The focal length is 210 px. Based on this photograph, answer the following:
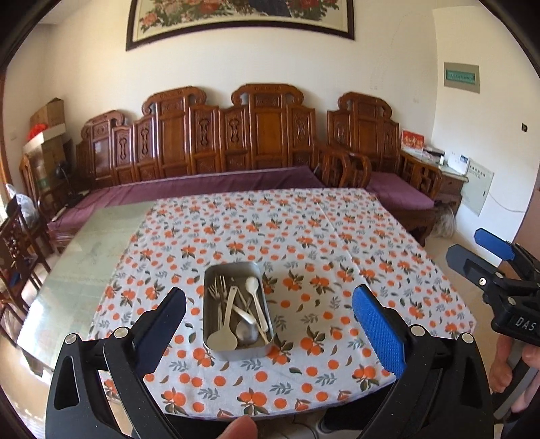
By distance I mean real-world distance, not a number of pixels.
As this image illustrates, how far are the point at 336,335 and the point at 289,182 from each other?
102.3 centimetres

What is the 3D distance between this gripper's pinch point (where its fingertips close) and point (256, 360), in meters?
0.284

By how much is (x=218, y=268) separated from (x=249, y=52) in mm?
1517

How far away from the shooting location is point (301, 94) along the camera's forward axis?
1272 mm

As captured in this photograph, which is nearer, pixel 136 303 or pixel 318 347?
pixel 318 347

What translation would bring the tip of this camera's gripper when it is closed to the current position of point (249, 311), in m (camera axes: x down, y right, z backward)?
(0.136, -0.041, -0.280)

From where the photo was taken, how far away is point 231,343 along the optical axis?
34.3 centimetres

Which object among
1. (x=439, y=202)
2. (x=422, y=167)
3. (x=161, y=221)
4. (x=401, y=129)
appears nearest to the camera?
(x=161, y=221)

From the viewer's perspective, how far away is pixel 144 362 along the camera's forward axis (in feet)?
0.200

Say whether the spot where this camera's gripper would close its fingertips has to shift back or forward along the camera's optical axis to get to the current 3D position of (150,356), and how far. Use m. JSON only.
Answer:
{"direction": "back", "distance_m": 0.064}

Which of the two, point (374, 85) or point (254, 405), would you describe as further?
point (374, 85)

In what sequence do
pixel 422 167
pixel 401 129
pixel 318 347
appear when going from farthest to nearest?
pixel 401 129 → pixel 422 167 → pixel 318 347

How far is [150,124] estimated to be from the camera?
1.240m

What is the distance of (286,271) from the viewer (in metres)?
0.514

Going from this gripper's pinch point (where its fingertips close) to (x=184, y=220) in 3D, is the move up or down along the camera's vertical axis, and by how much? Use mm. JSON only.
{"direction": "up", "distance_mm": 70}

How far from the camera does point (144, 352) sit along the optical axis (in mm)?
63

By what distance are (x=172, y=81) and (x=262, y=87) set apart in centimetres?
68.3

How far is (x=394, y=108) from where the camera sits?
1.371 meters

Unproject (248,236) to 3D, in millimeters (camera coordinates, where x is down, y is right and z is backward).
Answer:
(20, -65, -633)

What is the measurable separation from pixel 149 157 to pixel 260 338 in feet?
5.037

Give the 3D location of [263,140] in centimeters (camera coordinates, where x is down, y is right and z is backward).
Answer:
(-64.3, -4.6, -139.7)

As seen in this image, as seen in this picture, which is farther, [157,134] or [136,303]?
[157,134]

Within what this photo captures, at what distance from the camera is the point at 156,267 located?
1.683 ft

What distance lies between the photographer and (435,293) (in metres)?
0.420

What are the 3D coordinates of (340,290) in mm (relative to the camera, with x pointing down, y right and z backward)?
(145, 168, -461)

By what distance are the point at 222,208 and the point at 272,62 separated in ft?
4.013

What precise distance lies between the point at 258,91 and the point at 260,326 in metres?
1.457
